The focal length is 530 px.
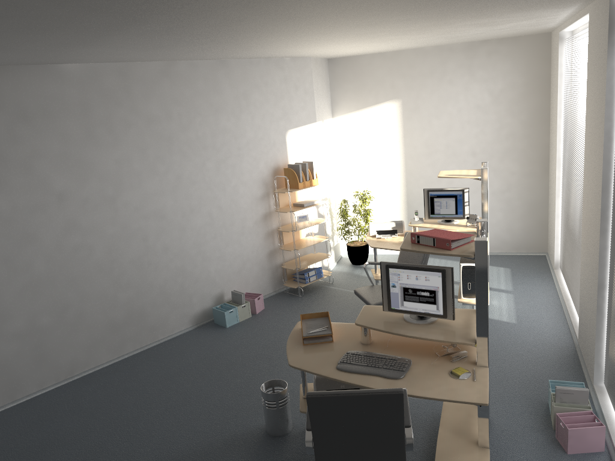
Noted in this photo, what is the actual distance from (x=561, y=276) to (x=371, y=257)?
2.70 metres

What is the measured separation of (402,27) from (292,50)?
1.57 m

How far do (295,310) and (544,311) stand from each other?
2796mm

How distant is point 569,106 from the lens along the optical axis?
5931 mm

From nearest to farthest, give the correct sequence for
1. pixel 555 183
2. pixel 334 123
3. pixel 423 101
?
pixel 555 183 → pixel 423 101 → pixel 334 123

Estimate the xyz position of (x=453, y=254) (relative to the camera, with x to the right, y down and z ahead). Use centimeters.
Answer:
(90, 15, 327)

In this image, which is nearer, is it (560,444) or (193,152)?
(560,444)

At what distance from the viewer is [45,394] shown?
16.6 feet

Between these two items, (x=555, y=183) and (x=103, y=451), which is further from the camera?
(x=555, y=183)

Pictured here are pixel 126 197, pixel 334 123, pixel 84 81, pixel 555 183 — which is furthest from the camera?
pixel 334 123

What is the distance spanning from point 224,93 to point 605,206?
413cm

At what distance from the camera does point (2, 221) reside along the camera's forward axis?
469 centimetres

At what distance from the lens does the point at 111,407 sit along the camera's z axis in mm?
4711

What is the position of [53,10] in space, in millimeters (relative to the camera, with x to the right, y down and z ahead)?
(-1181, -1022, 2474)

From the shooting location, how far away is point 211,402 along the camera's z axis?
463 cm

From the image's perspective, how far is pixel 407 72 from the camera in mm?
7509

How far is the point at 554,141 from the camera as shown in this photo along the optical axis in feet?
21.8

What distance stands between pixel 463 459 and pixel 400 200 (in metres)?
4.99

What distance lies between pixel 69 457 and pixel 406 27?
4.46 metres

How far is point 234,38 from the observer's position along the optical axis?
4.24 m

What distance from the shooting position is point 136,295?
5672mm

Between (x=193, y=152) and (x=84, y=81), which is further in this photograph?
(x=193, y=152)

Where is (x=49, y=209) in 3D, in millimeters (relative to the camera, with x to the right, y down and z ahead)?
(-2399, -193, 4954)
